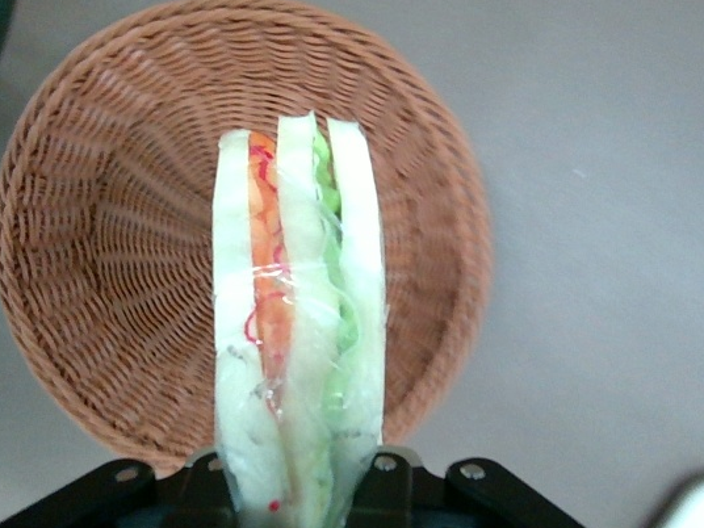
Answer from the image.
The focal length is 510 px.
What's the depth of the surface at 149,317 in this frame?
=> Its depth is about 344 mm.
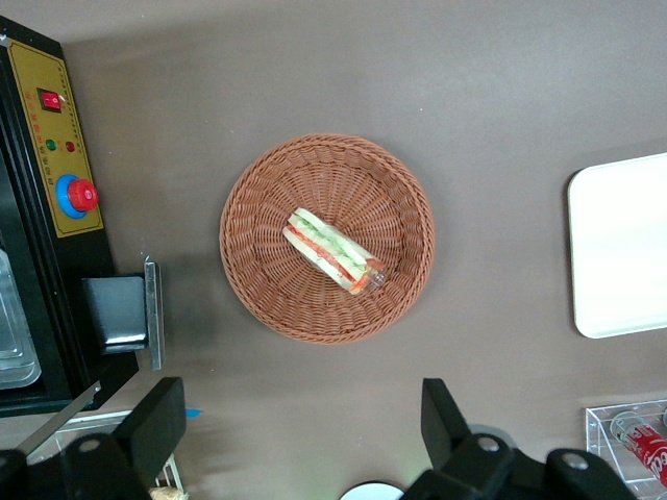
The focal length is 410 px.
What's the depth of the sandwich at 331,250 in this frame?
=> Its depth is about 509 mm.
